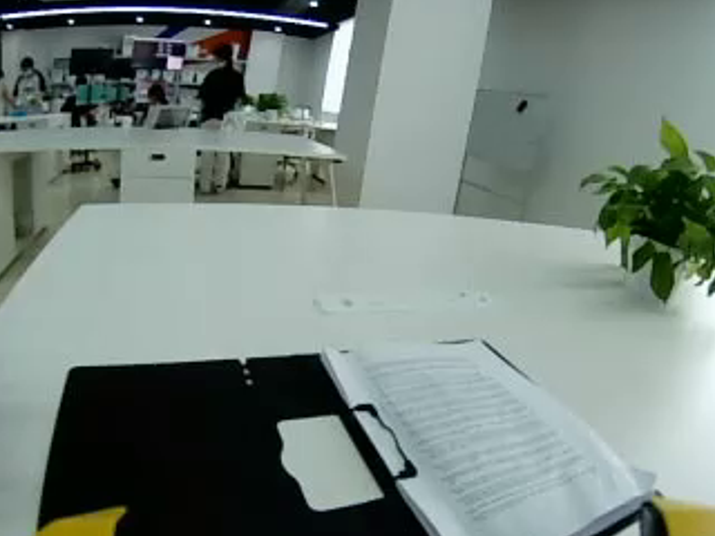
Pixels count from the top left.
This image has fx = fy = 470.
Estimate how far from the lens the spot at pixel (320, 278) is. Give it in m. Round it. 0.73 m.
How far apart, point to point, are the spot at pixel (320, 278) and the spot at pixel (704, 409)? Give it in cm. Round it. 59 cm.
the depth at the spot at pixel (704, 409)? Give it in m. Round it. 0.47 m.
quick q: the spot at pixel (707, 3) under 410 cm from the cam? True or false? True.
